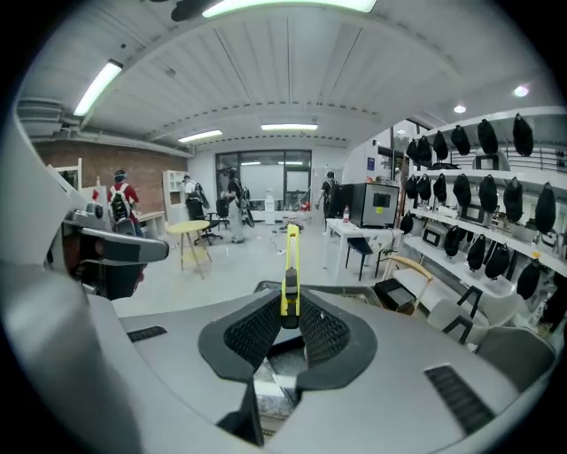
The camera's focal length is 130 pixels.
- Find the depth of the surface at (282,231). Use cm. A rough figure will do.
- 365 cm.
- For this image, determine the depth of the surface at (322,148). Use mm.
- 4052 mm.
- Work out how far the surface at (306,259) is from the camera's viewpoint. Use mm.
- 2246 mm.
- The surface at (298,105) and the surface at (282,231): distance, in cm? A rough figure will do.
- 297 cm.
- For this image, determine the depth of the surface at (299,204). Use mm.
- 4707 mm.
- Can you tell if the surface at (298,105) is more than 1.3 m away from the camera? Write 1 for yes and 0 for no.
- 1
